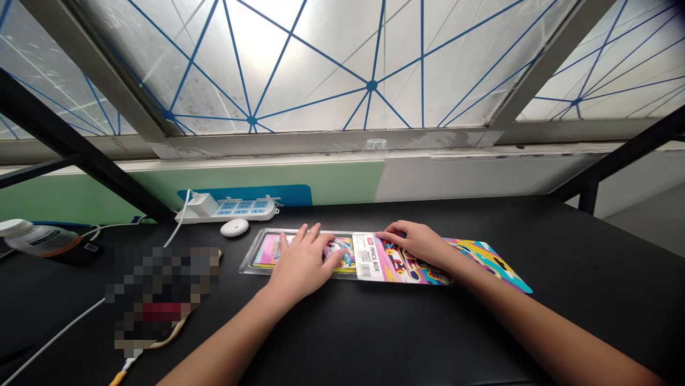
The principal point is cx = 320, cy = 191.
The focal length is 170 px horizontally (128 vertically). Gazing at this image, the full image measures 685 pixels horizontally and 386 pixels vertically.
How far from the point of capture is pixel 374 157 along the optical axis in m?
0.405

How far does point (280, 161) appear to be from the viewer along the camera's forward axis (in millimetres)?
426

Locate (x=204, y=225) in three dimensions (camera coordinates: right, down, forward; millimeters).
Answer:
(-294, 114, 427)

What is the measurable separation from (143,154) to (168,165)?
74 mm

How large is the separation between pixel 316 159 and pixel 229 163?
8.62 inches

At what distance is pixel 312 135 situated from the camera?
0.422 metres

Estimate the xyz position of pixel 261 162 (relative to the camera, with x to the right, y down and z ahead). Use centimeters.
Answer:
(-14.7, -9.6, 42.5)

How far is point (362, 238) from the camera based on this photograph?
0.338 m

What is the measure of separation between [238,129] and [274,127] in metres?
0.083

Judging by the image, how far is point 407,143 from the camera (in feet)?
1.451

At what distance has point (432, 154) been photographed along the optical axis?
1.368ft

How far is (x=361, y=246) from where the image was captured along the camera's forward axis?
0.321 m

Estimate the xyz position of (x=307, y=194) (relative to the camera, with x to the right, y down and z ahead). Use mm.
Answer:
(-35, 12, 481)

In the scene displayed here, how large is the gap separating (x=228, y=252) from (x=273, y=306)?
196 mm

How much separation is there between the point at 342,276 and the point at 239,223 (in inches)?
10.51

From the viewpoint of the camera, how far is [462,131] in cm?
42.9

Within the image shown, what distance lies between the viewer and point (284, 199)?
19.45 inches

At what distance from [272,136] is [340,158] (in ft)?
0.594
